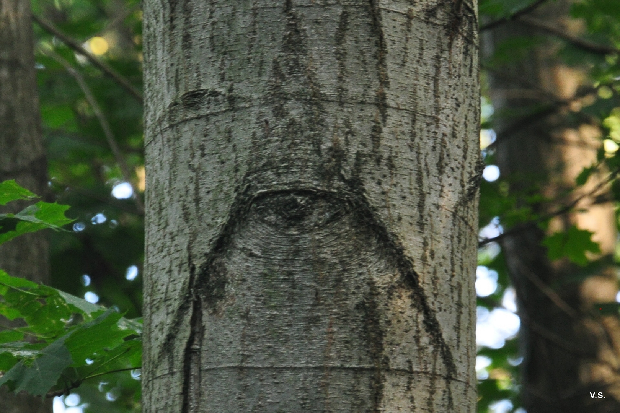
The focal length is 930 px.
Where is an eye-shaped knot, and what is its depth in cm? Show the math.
Location: (297, 209)
Opposite edges: (250, 210), (347, 208)
Size in pixels = sqrt((347 - 250)^2 + (210 - 208)^2) = 97 px
Physical size: about 9.5 cm
Depth = focal length * physical size / size in pixels = 930 * 9.5 / 97 = 91.1 cm
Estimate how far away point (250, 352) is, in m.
0.887
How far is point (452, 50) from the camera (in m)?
0.989
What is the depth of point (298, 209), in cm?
90.8
